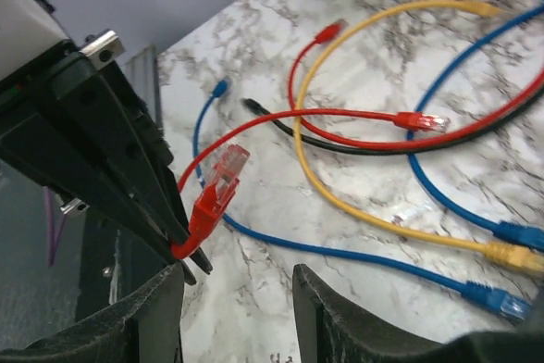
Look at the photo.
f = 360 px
Question: How far are the gripper fingertips from the red plug seen at (217, 194)?
A) 74 millimeters B) 43 millimeters
Answer: B) 43 millimeters

Question: Say whether the arm needs to shift left or right to align with the yellow plug seen at (518, 258).
A) left B) right
Answer: B) right

